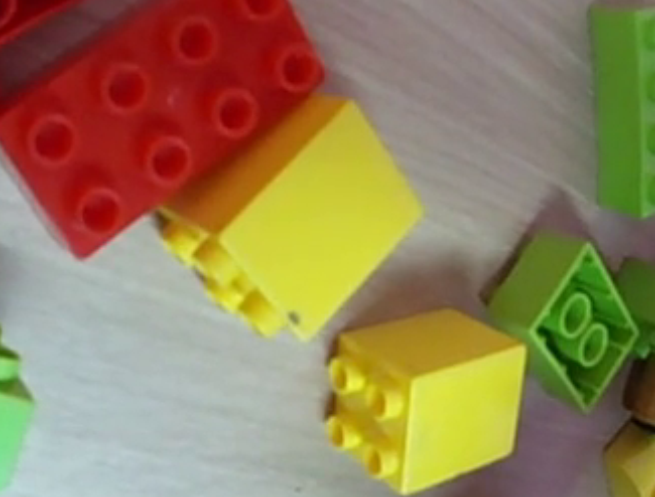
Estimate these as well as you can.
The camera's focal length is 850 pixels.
- From the camera, how far is the spot at pixel 71,224? Tell me briefly.
- Its depth is about 15.0 cm.
- From the camera, how far is the spot at pixel 389,333? Tell me briefly.
- Its depth is about 21.9 cm.
- From the camera, how far is the spot at pixel 17,208? Tell me briefly.
- Its depth is about 16.2 cm.
- From the camera, how far is the spot at pixel 258,93? Tell me briefly.
- Its depth is about 16.5 cm.
- From the camera, how far is the spot at pixel 408,298? Tell me briefly.
- Its depth is about 22.7 cm.
- From the camera, how far is the spot at pixel 335,39? Tell me briefly.
- Its depth is about 19.5 cm.
